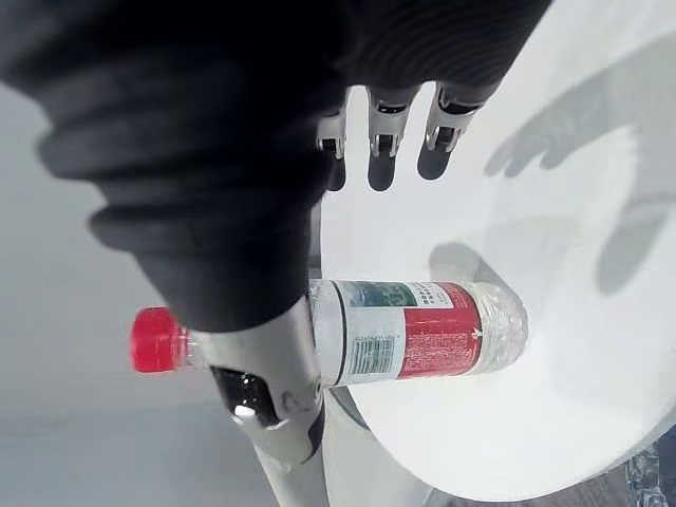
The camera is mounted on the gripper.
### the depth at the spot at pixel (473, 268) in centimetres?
21.8

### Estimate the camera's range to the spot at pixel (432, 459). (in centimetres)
25.4

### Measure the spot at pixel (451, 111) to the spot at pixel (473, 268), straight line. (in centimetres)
12.4

